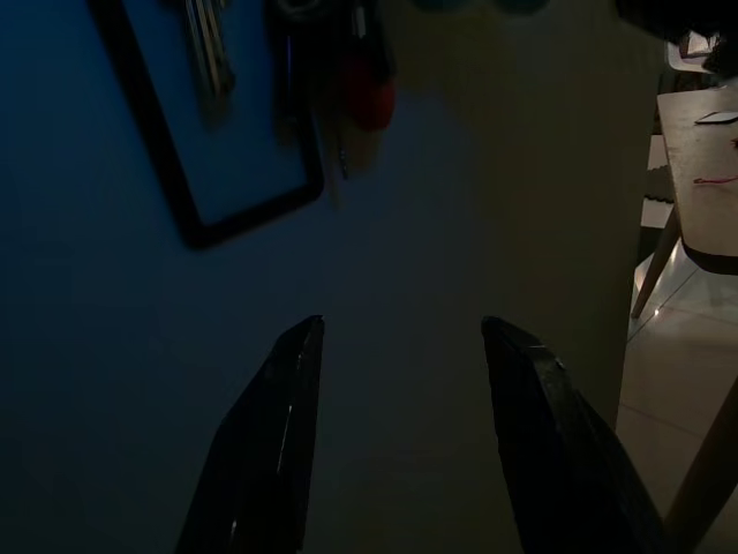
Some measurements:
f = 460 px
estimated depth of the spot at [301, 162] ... 222mm
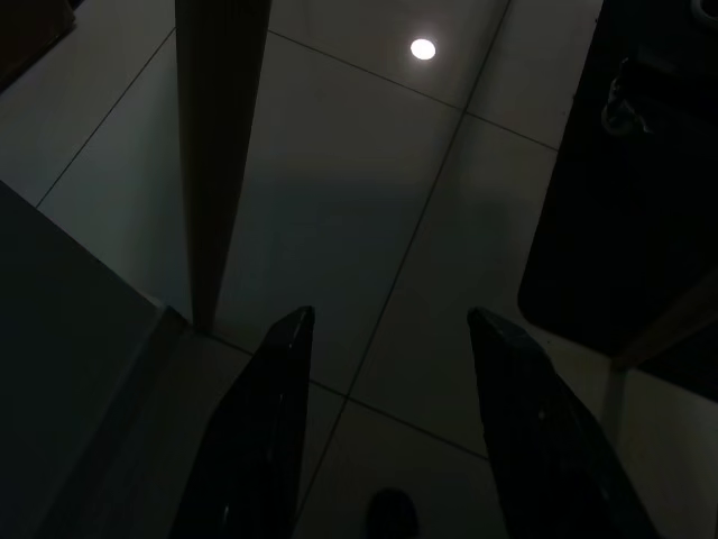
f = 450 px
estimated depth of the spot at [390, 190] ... 855mm
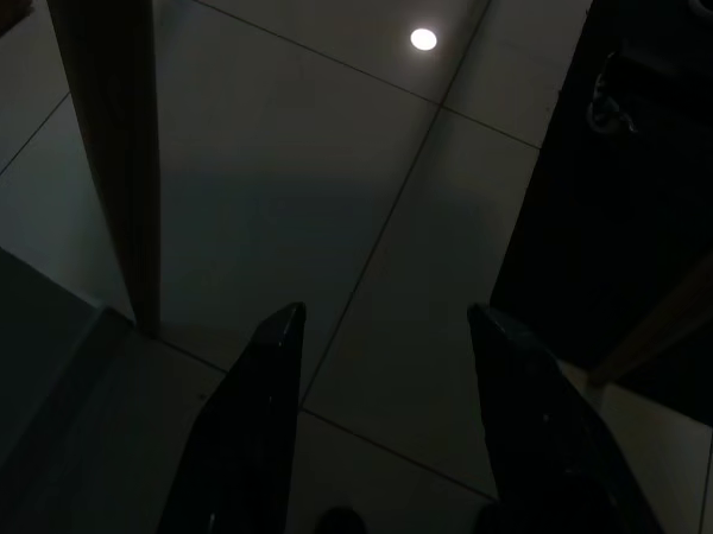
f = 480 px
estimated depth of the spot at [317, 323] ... 763mm
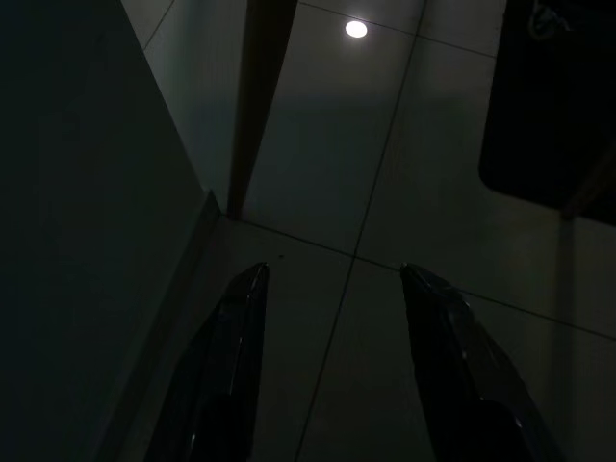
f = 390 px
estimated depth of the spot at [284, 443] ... 650mm
